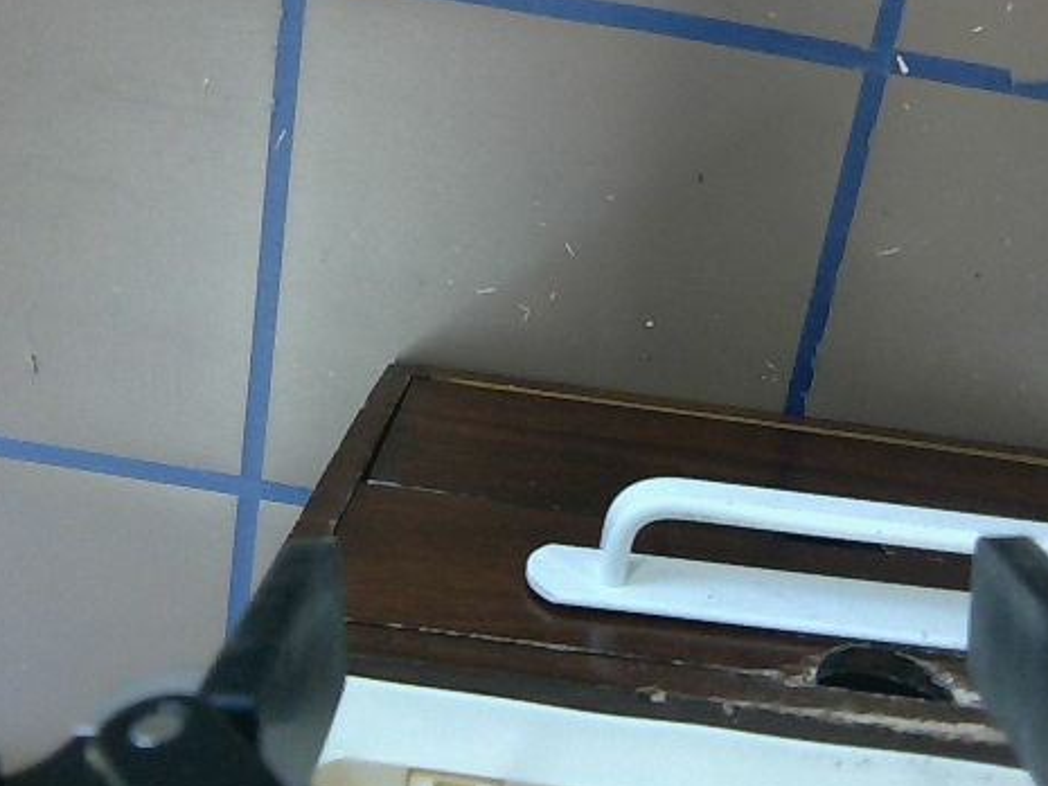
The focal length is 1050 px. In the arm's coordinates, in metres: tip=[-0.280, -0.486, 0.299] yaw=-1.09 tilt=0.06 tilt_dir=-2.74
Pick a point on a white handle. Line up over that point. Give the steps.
White handle: pixel (611, 577)
Spot straight below the gripper: (627, 198)
Error right in the image ≈ -0.008 m
Error up in the image ≈ -0.085 m
Image right, in the arm's axes = (cos(yaw), sin(yaw)) = (cos(-1.09), sin(-1.09)) = (0.462, -0.887)
Image up, in the arm's axes = (-sin(yaw), cos(yaw)) = (0.887, 0.462)
Move = error right * image right + error up * image up = -0.008 * (0.462, -0.887) + (-0.085) * (0.887, 0.462) = (-0.079, -0.032) m
New position = tip + move = (-0.280, -0.486) + (-0.079, -0.032) = (-0.359, -0.518) m
Length of the move = sqrt((-0.079)^2 + (-0.032)^2) = 0.085 m
Lined up already (within 0.02 m)? 0.085 >= 0.02, so no
